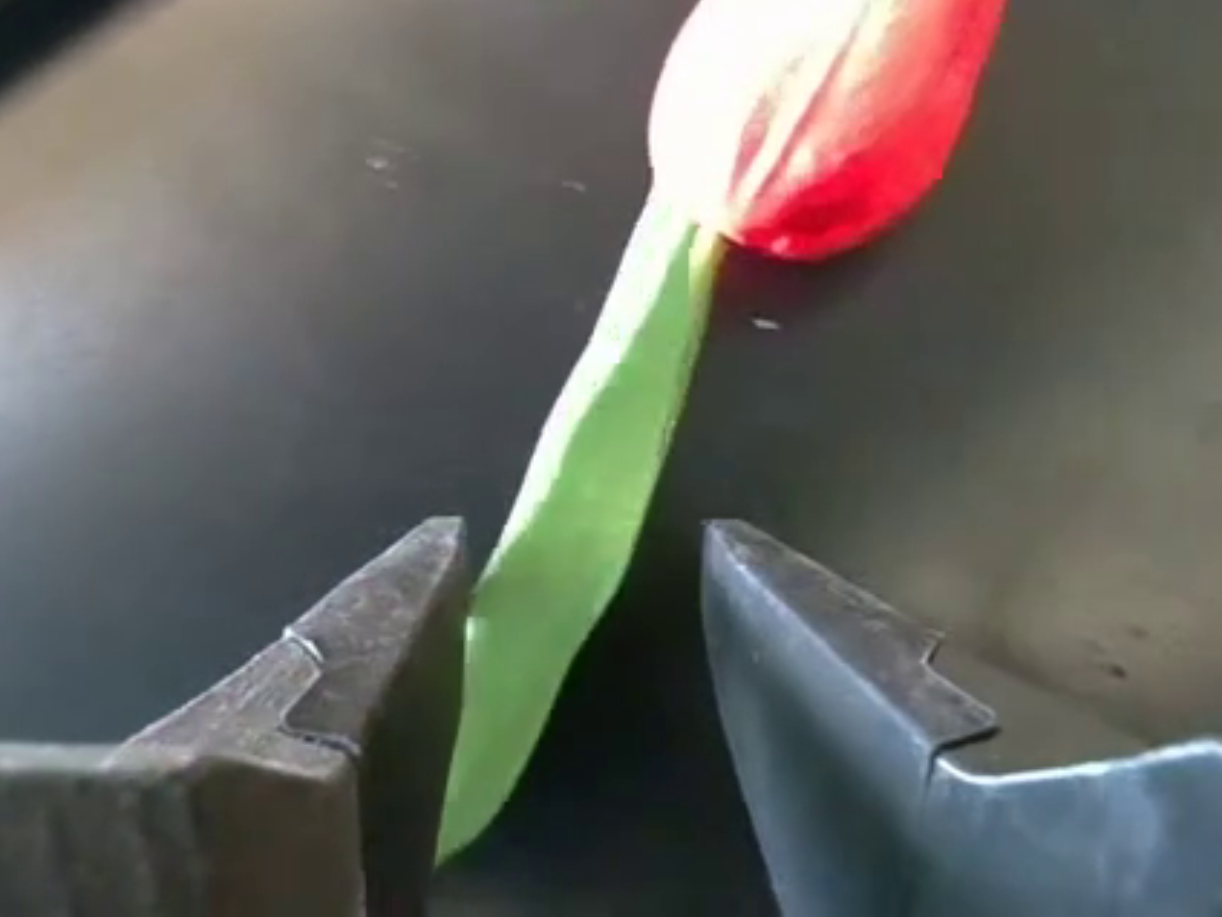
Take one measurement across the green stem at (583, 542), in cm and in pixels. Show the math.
Real size ~ 1.5 cm
Edges: (511, 511), (625, 560)
Size in pixels = sqrt((625 - 511)**2 + (560 - 511)**2) = 124 px
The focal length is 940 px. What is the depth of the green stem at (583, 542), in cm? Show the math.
Distance from the camera = focal length * real size / size in pixels = 940 * 1.5 / 124 = 11.4 cm
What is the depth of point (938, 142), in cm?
10.6
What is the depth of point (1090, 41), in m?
0.12
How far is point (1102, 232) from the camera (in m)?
0.12
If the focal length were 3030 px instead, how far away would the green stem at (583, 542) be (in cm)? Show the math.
Distance from the camera = focal length * real size / size in pixels = 3030 * 1.5 / 124 = 36.7 cm
